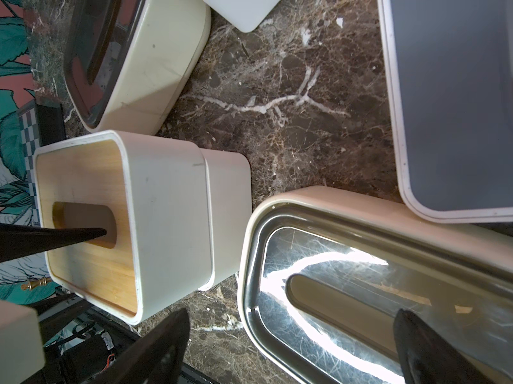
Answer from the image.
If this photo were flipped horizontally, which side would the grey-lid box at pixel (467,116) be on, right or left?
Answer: Left
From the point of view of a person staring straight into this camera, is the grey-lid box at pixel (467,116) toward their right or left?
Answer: Left
